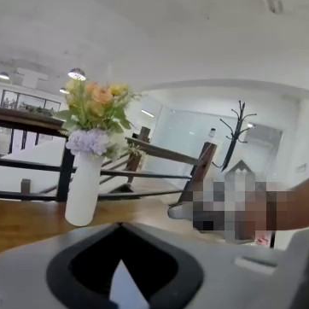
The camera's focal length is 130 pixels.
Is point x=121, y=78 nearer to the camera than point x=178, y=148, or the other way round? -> Point x=121, y=78 is closer to the camera.
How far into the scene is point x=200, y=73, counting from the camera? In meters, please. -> About 1.84 m.
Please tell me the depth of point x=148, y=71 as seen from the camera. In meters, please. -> 2.55 m or so.
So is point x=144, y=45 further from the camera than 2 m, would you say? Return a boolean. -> True
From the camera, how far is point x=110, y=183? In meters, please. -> 2.46 m, roughly.
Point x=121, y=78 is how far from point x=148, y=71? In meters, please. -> Looks like 0.92 m.
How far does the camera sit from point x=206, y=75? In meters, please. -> The depth is 1.78 m.
